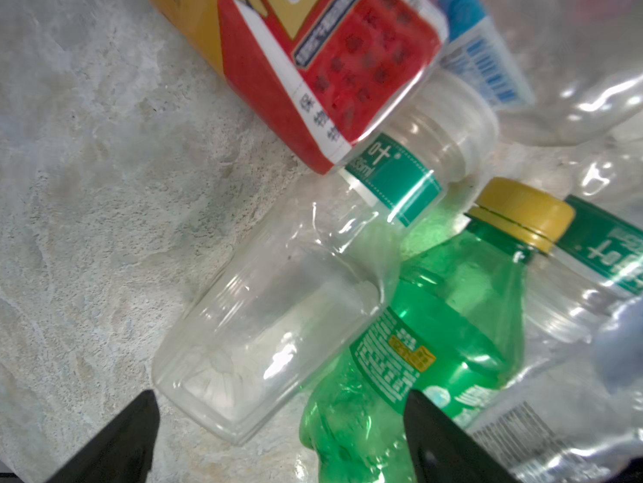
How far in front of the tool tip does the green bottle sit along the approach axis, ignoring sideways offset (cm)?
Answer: 1.9 cm
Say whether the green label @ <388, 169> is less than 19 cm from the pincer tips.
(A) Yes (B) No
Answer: (A)
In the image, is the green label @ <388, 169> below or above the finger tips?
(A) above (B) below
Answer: (A)
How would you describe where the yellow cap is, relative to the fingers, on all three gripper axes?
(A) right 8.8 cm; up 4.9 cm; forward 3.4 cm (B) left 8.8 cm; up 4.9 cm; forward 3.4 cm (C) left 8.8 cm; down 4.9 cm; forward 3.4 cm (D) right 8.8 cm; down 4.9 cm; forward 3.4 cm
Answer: (A)
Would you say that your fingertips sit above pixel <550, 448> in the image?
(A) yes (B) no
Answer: (A)
